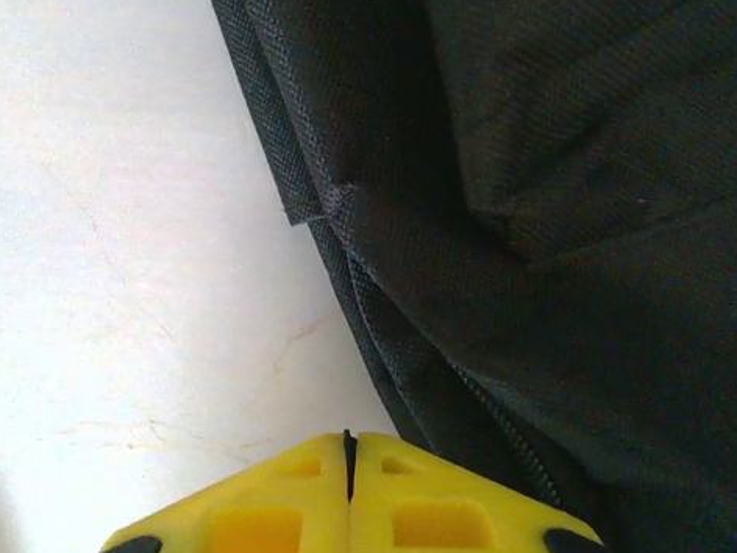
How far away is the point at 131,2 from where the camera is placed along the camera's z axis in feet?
0.51

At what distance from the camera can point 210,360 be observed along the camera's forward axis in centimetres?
16.5

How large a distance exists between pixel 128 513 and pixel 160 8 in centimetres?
13.5

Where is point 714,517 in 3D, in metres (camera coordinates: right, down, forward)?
(0.059, 0.041, 0.108)

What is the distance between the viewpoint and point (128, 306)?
161mm

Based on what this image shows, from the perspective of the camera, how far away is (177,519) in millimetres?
69

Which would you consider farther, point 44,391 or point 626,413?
point 44,391

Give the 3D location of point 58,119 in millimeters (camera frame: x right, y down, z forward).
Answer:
(-82, -41, 156)

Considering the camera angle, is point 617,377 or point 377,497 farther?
point 617,377

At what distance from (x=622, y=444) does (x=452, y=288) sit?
37 mm

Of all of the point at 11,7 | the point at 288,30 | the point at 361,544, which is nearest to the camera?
the point at 361,544

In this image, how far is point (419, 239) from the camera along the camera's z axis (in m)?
0.10

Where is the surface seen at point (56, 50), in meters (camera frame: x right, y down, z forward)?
(-0.082, -0.060, 0.154)

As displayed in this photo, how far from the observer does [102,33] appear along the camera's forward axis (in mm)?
156

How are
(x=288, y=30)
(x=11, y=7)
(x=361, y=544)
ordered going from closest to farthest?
(x=361, y=544)
(x=288, y=30)
(x=11, y=7)

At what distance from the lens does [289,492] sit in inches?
2.94

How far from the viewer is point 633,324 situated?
10.7 cm

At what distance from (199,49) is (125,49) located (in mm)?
19

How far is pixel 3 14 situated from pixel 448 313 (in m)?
0.14

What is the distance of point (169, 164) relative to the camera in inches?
6.29

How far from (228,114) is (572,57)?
9.6cm

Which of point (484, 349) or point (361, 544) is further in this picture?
point (484, 349)
